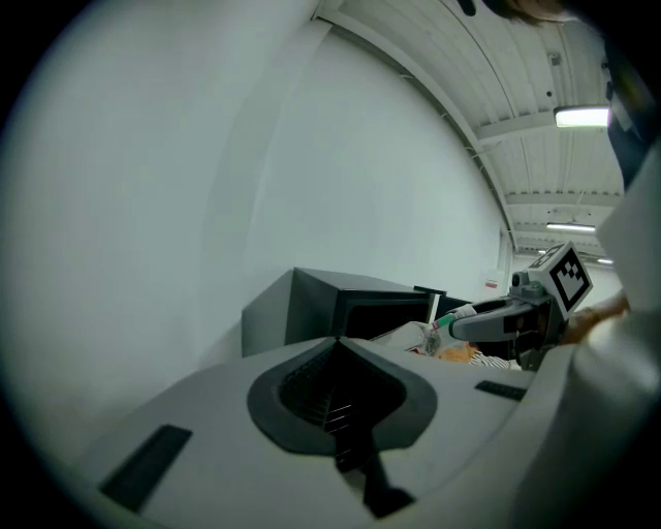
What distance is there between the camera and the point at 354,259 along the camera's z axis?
0.722 meters

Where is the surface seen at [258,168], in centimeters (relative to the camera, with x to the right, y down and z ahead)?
(-24.6, -31.0, 44.1)

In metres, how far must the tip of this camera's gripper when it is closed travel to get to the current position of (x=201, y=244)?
0.495

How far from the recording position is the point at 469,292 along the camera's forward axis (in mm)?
1542

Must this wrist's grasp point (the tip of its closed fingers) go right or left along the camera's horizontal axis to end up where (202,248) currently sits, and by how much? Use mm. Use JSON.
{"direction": "left", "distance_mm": 397}

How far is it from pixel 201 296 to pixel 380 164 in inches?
38.11

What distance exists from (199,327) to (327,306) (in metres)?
0.444

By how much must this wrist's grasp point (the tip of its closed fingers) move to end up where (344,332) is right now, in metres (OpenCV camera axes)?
(0.014, 0.086, 0.188)

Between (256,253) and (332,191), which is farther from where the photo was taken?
(332,191)

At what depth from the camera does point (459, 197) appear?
119.9 centimetres

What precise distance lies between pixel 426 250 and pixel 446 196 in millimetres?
564

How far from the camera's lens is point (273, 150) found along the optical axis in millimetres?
491

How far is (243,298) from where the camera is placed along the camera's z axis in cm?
52.2

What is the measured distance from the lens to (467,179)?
1.306 meters

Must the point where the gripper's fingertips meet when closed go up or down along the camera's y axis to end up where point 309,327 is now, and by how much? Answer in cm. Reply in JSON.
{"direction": "down", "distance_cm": 11.5}

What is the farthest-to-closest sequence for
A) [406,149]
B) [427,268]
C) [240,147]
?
[427,268] → [406,149] → [240,147]

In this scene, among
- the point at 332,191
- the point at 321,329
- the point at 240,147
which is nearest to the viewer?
the point at 321,329

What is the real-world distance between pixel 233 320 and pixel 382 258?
71.8 centimetres

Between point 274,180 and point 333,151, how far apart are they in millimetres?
303

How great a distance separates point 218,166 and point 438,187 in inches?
53.47

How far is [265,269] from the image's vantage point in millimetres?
549

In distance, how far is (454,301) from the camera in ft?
1.275

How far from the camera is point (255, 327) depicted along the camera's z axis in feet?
1.806

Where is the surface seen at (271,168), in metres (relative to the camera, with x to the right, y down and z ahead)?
(-0.229, -0.345, 0.502)

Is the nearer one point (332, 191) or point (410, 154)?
point (332, 191)

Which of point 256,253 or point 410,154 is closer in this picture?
point 256,253

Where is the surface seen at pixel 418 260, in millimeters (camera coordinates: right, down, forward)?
(560, -13, 952)
